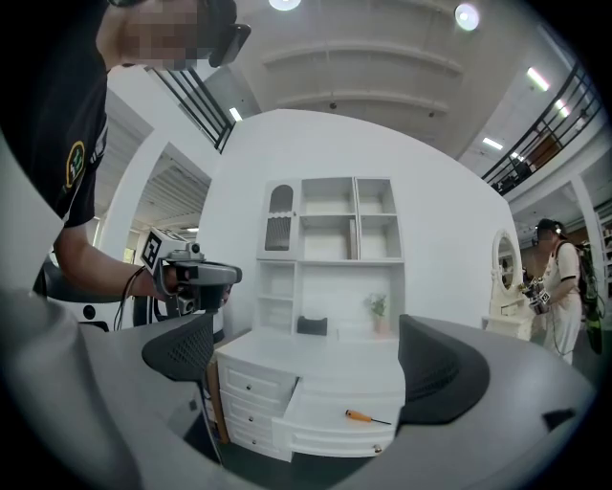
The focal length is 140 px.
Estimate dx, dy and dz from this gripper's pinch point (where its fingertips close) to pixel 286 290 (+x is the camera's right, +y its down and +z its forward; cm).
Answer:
(-15.5, 33.3, 108.9)

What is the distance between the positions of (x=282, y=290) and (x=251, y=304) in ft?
1.055

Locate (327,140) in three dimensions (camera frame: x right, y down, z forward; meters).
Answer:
(0.268, -1.271, 1.518)

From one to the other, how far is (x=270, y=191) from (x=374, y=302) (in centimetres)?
117.0

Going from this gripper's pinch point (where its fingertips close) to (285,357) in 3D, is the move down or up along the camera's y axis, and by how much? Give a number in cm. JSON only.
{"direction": "down", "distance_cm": 50.1}

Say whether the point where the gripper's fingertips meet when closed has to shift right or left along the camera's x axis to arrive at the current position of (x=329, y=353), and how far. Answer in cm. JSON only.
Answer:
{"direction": "right", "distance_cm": 13.5}

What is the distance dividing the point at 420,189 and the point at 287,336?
5.831ft

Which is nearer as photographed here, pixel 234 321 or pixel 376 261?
pixel 376 261

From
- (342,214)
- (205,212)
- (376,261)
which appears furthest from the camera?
(205,212)

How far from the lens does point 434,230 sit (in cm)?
108.1

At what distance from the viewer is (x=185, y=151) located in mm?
1225

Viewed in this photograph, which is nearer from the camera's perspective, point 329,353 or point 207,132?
point 329,353

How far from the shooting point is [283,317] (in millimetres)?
1131

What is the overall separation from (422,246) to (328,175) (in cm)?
111.1

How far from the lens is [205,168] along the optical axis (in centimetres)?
157.6

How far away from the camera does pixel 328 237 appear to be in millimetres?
1243

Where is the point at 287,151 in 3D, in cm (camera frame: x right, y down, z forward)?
(-21.8, -113.2, 156.8)

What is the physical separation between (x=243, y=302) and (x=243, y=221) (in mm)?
801

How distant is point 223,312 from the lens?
1213 mm

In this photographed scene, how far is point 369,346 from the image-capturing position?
2.345 feet

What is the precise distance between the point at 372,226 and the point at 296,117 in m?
1.982

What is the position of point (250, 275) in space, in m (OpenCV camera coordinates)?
(-0.505, 0.274, 1.260)

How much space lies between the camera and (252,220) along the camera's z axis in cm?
139.7

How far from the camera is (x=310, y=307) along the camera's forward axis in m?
1.120

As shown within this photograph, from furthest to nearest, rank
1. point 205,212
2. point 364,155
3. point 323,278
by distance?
point 205,212, point 364,155, point 323,278

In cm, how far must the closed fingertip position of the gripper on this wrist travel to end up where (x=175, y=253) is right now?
24.1

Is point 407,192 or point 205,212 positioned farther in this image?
point 205,212
